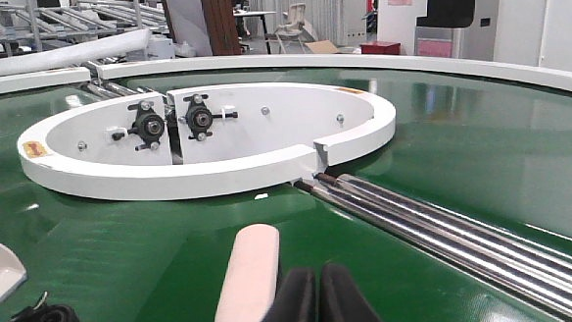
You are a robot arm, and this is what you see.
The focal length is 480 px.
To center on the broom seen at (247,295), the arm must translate left.
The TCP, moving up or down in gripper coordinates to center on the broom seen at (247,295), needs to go 11.9 cm down.
